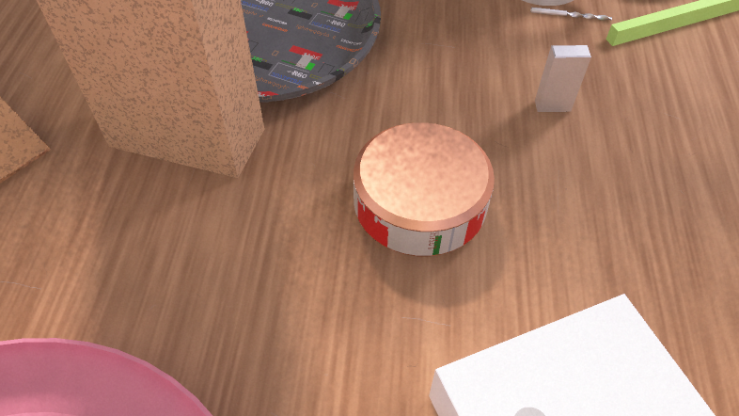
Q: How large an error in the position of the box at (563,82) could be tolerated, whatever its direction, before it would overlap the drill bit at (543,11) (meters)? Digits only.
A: 0.10
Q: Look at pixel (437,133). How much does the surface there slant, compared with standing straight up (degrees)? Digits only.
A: 90
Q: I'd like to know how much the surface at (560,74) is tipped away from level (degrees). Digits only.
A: 90
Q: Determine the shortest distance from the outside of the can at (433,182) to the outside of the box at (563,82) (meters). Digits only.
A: 0.08
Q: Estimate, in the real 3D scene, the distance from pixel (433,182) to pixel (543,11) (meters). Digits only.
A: 0.23
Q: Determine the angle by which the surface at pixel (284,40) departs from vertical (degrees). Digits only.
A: 90
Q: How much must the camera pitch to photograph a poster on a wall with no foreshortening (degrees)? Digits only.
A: 53
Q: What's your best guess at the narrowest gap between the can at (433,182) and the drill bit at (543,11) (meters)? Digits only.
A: 0.18
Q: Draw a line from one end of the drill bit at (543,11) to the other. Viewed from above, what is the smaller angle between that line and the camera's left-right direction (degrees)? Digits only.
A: 11
